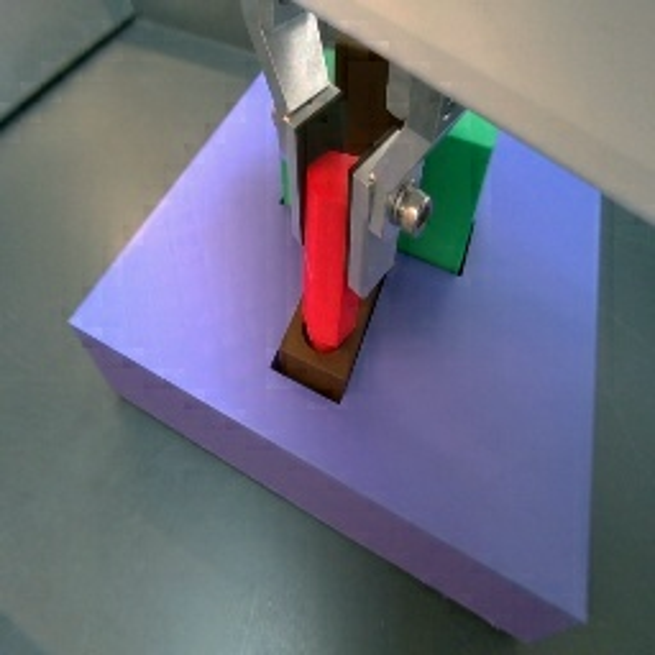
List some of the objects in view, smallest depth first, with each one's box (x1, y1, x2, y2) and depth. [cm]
purple box: [72, 79, 599, 640]; 15.9 cm
brown wooden block: [274, 281, 384, 402]; 16.6 cm
green block: [399, 113, 496, 274]; 17.1 cm

